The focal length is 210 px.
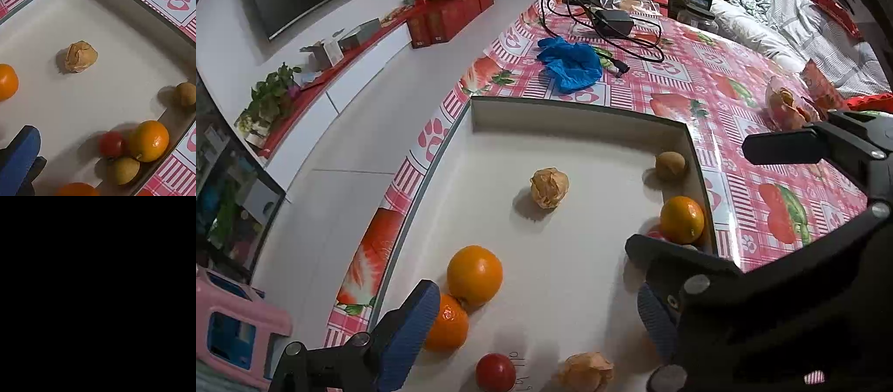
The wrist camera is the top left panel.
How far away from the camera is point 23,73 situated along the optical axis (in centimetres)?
21.1

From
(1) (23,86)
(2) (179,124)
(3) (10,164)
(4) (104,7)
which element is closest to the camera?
(3) (10,164)

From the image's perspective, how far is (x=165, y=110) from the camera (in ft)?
0.639

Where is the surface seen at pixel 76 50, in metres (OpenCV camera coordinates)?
(-0.020, -0.043, 0.188)

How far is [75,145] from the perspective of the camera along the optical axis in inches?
7.41

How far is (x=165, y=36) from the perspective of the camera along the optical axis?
20.2 cm

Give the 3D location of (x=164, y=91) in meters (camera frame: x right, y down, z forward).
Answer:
(0.067, -0.006, 0.201)

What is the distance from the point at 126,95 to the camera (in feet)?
0.660

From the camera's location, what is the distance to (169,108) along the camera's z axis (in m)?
0.195

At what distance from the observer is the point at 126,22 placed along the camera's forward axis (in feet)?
0.736

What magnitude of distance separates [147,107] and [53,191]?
0.392 feet

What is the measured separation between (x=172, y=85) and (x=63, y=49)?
12.1cm

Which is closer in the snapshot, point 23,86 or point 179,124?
point 179,124

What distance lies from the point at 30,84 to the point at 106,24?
107mm

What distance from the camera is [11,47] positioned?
221 millimetres

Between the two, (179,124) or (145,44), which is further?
(145,44)

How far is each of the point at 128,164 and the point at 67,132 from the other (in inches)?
2.56

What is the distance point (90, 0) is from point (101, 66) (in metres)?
0.092

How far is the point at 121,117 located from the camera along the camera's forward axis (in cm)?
19.5

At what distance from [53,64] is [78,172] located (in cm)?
11.1

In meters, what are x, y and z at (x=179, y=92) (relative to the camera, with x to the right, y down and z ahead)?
(0.076, -0.004, 0.186)

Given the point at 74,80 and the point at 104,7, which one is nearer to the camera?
the point at 74,80

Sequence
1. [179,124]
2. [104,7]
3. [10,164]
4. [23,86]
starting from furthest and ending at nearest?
[104,7] > [23,86] > [179,124] > [10,164]
